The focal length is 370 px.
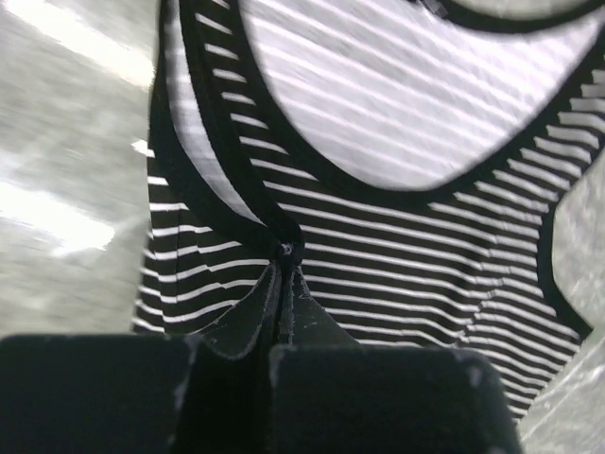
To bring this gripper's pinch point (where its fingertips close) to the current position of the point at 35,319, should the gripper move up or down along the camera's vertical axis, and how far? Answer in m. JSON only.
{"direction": "down", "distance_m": 0.026}

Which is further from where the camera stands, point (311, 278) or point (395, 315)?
point (395, 315)

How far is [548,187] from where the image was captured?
23.9 cm

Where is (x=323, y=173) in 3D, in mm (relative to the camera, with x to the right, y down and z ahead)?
(12, -30, 197)

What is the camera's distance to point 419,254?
0.752ft

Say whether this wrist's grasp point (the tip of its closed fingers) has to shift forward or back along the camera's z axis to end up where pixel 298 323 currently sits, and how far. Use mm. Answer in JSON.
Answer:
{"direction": "back", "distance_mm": 63}

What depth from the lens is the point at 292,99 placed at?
183mm

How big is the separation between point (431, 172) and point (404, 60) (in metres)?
0.07

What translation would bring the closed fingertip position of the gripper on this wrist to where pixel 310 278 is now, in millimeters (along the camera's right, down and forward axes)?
(11, 11, 66)

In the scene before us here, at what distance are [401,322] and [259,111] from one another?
15.8 cm

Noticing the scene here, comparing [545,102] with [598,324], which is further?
[598,324]

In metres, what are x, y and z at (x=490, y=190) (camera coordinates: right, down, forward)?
(0.118, -0.024, 0.229)

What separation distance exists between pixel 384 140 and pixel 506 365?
0.657 ft

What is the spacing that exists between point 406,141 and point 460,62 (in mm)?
52

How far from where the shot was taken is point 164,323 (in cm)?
19.4

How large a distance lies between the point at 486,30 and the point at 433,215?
0.10 meters

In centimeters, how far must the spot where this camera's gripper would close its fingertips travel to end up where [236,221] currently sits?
5.3

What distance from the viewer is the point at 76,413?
30 millimetres

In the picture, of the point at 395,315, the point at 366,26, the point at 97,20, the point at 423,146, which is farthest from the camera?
the point at 395,315

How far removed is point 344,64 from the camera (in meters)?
0.18

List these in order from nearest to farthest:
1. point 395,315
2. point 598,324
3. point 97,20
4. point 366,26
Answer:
1. point 97,20
2. point 366,26
3. point 395,315
4. point 598,324

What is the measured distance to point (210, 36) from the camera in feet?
0.54

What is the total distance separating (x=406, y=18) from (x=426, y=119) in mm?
53

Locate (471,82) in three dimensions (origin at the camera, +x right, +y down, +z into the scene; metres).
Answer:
(0.096, -0.083, 0.208)

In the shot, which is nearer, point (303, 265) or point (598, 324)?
point (303, 265)

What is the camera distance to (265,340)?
77 mm

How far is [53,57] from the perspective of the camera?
150 mm
